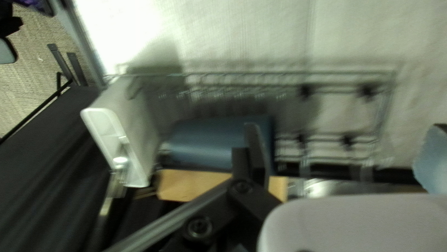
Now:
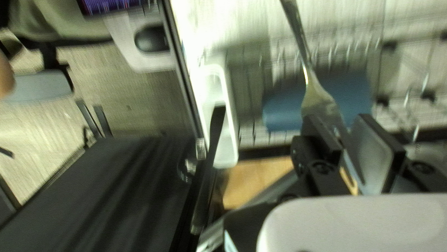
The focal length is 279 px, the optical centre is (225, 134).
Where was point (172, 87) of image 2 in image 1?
hidden
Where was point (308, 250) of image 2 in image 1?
on the gripper
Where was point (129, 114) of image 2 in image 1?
hidden
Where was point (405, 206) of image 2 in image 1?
on the gripper
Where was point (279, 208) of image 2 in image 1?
on the gripper
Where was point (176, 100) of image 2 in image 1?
hidden
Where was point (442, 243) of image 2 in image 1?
on the gripper
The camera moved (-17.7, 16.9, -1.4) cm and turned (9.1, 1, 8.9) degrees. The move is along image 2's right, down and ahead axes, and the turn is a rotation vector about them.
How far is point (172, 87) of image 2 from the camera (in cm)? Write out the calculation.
Same point in image 1: hidden, so can't triangulate
Depth by eye ≈ 145.6 cm
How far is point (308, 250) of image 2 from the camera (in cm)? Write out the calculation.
Same point in image 1: it moves with the camera, so can't triangulate
Depth by eye ≈ 7.1 cm
